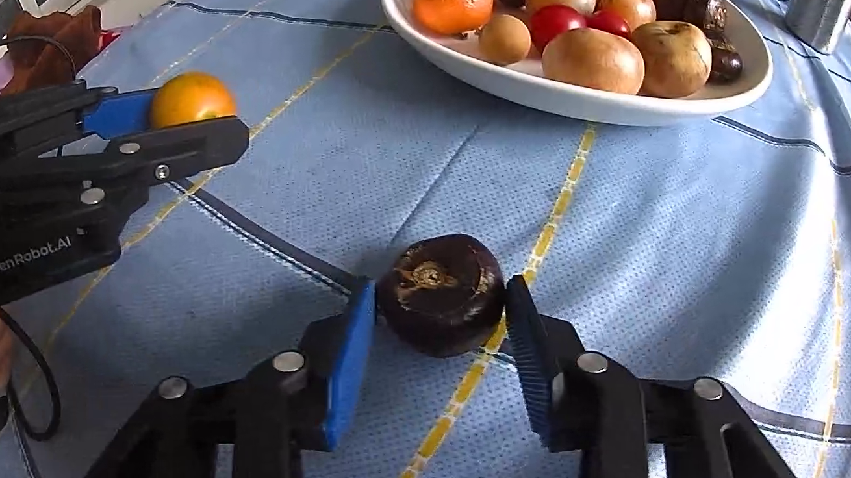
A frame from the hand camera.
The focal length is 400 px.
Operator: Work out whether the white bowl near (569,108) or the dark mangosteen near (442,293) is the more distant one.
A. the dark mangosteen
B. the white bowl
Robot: B
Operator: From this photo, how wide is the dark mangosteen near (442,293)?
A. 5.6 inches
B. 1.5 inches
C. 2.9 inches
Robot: B
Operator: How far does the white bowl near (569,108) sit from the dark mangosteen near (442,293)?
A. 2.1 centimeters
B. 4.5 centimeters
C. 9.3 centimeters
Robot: C
